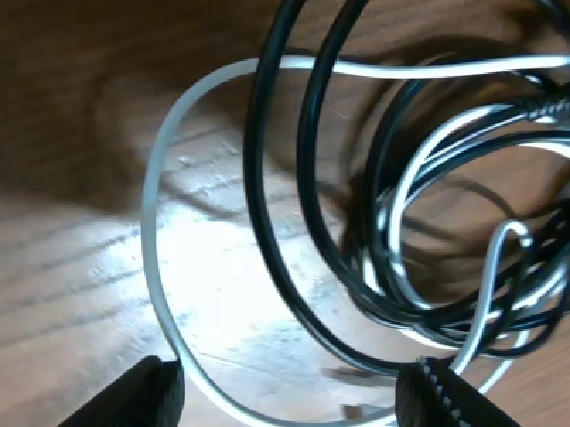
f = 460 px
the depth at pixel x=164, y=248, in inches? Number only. 5.1
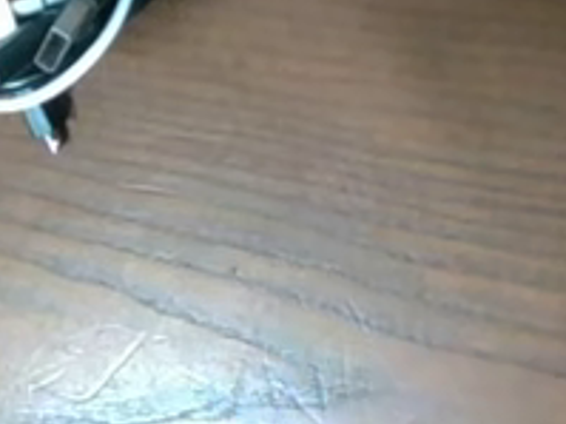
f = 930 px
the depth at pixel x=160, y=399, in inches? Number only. 10.0
